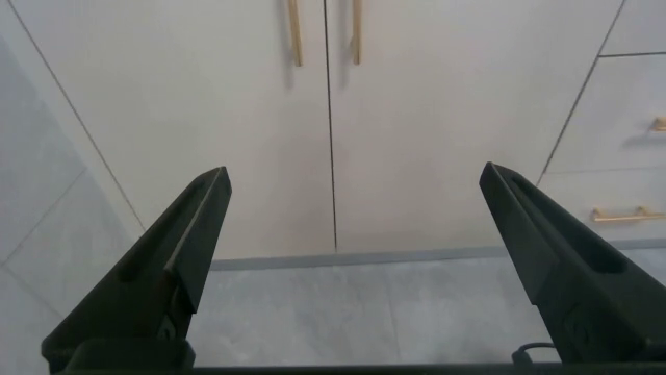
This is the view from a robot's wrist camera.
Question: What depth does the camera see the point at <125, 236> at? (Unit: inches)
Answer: 27.6 in

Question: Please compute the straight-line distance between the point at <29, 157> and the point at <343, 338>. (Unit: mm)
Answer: 663 mm

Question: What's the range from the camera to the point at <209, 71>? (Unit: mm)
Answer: 494 mm

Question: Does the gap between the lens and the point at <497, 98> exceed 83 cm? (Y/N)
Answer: N

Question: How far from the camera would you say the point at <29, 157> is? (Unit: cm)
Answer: 48.8 cm

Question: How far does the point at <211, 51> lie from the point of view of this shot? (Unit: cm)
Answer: 47.6 cm

